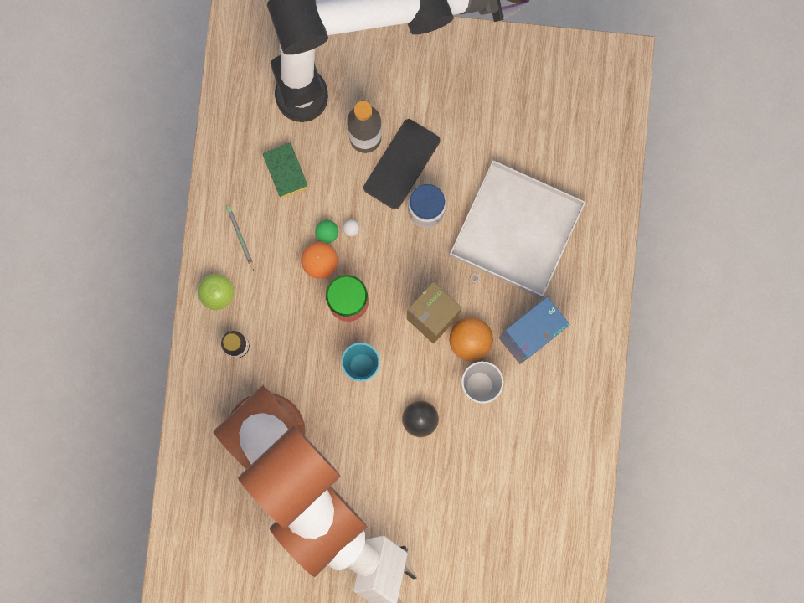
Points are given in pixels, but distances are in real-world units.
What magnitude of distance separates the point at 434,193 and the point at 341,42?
0.359 metres

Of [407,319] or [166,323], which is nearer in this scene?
[407,319]

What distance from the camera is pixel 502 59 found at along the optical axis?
2.911 meters

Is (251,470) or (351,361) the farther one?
(351,361)

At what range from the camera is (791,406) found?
358.1 centimetres

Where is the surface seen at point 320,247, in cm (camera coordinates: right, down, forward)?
(-14.7, -9.7, 281.8)

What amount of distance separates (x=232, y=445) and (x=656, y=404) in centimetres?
128.4

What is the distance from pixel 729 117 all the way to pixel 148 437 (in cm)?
153.0

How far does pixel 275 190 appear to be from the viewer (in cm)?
288.5

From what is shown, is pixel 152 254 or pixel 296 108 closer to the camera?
pixel 296 108

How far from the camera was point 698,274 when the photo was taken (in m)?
3.609

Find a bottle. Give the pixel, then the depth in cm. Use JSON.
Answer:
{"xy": [234, 344], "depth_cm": 275.9}

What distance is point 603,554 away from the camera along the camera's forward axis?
2.823m

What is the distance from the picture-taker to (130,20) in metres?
3.661

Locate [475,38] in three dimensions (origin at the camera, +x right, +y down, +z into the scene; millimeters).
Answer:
(136, -490, 2915)

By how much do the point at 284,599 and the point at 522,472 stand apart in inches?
19.06

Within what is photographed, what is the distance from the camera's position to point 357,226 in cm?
285.2

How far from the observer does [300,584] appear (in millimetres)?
2815
